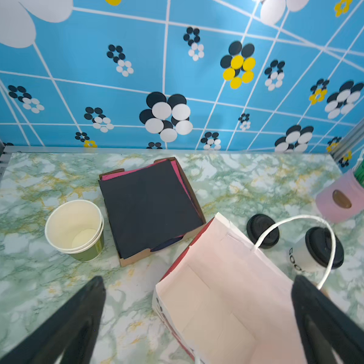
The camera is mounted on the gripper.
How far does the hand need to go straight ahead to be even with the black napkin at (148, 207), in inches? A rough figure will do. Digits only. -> 14
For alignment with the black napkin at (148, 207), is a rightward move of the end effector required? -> no
